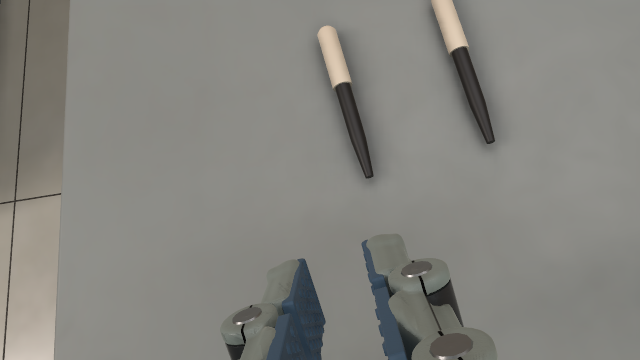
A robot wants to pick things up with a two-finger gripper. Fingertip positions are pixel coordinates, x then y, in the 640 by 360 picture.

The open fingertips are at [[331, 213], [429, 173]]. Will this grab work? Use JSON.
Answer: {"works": false, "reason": "misses"}

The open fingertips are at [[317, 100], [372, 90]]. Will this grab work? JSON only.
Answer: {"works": true}

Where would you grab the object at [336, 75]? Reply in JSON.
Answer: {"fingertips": [[318, 113], [378, 94]]}

